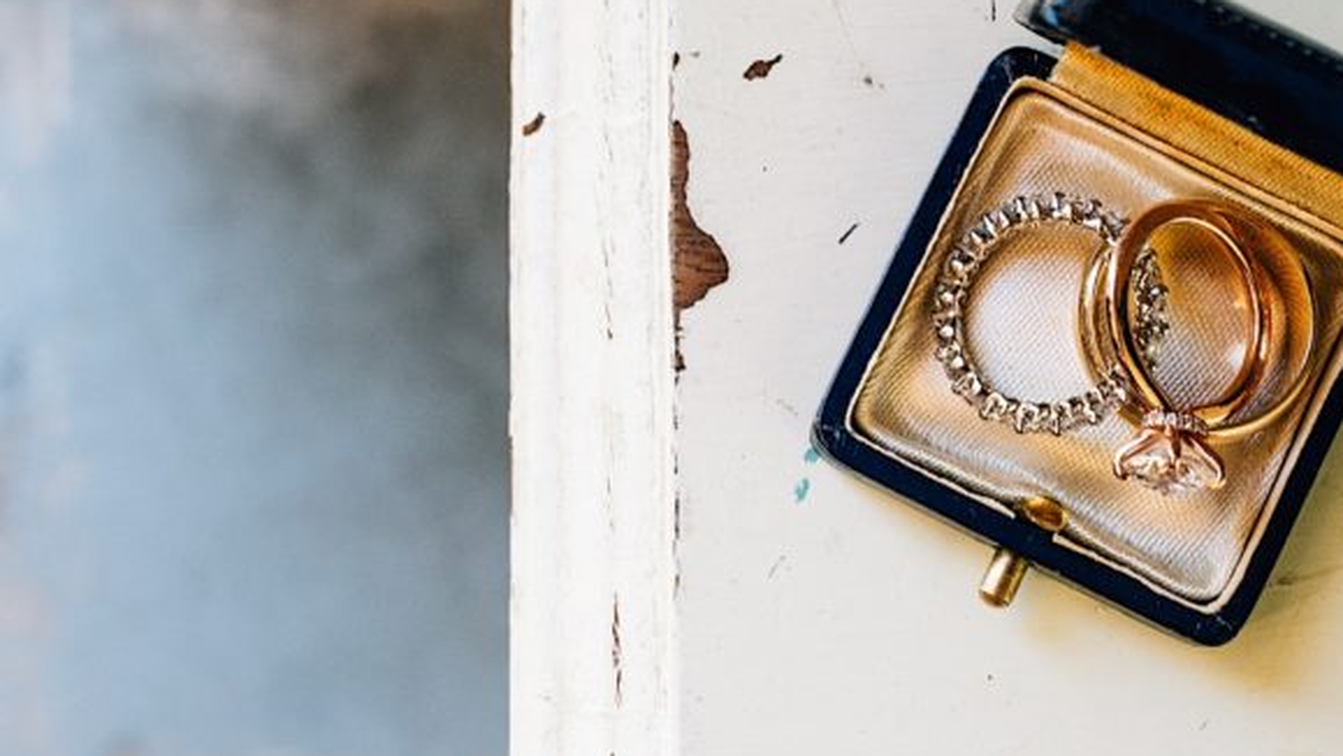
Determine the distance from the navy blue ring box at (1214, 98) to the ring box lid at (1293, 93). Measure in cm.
0.7 centimeters

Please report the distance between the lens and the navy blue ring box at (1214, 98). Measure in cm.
22.6 centimeters

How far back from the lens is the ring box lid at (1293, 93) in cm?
22.4 centimeters

